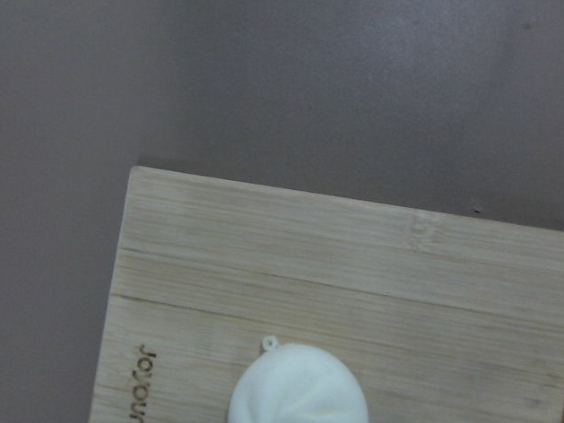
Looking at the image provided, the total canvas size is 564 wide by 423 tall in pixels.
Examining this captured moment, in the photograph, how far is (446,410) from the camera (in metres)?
0.192

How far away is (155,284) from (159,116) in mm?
89

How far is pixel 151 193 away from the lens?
20.7 cm

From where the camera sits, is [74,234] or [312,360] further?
[74,234]

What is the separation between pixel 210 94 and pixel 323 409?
16.2cm

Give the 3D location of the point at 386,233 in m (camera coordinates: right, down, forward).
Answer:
(0.050, 0.010, 0.196)

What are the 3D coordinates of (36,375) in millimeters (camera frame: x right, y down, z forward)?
(-134, 90, 226)

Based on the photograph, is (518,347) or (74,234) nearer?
(518,347)

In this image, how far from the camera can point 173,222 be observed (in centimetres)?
20.5

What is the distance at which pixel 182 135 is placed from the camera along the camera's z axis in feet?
0.728

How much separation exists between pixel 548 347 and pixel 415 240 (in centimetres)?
7.6

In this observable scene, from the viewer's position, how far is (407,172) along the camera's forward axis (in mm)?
212

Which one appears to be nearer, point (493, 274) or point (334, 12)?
point (493, 274)

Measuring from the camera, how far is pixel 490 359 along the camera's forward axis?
0.191m

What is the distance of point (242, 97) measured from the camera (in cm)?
22.0

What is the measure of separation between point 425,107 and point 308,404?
152mm

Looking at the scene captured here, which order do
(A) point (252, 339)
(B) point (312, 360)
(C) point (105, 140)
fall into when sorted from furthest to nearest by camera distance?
1. (C) point (105, 140)
2. (A) point (252, 339)
3. (B) point (312, 360)

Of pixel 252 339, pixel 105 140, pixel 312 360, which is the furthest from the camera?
pixel 105 140

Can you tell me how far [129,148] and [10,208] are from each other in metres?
0.075

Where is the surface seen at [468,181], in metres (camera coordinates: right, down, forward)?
(0.094, -0.015, 0.209)

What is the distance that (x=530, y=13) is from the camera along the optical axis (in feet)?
0.681

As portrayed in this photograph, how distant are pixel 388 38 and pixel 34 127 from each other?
19.7 cm

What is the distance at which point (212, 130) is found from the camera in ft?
0.724
